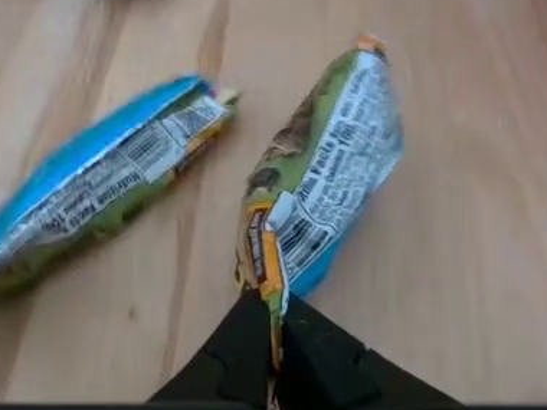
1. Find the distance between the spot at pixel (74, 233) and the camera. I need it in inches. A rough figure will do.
5in
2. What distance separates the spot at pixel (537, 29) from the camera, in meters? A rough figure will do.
0.23m
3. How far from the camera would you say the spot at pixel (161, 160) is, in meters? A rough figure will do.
0.16m
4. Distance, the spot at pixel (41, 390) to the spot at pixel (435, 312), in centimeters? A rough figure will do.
12cm
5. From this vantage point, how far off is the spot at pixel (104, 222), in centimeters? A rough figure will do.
14cm
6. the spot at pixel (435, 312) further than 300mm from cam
No
